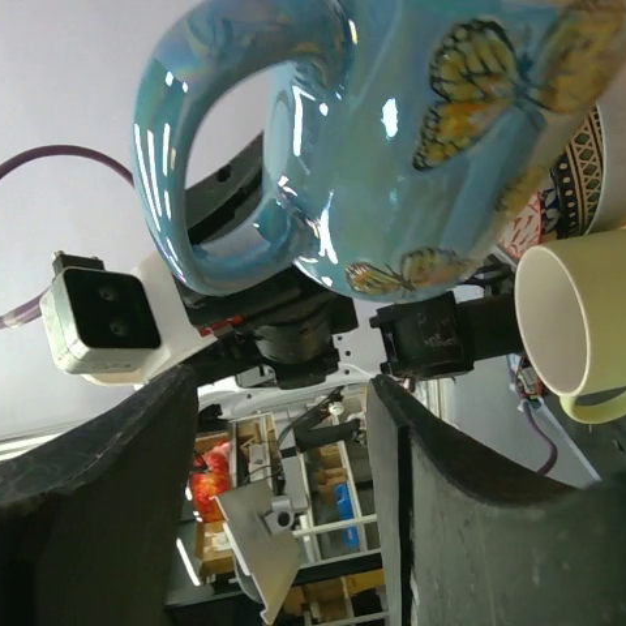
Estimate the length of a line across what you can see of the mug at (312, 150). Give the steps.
Real size ≈ 10.0 cm
Edge pixels: (134, 150), (561, 150)
Size in pixels = 561 - 134 = 427 px
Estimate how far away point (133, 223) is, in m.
0.795
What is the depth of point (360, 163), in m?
0.136
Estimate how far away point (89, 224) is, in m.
0.789
